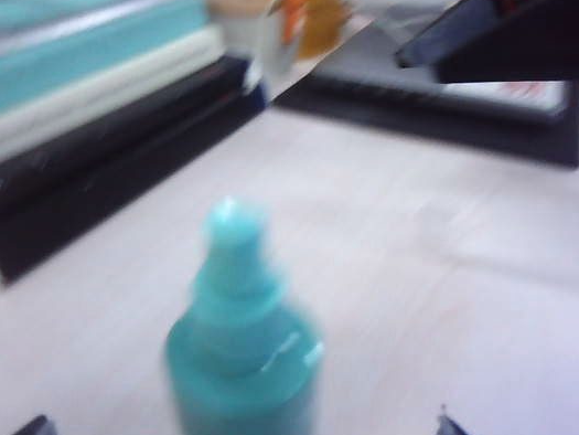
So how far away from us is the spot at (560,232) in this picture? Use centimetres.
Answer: about 31 cm
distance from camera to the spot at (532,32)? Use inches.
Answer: about 9 in
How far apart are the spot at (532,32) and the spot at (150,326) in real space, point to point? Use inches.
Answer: about 9 in
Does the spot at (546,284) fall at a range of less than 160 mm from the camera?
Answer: nope
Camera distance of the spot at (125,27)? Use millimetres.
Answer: about 350 mm
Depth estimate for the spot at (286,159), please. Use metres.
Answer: about 0.38 m
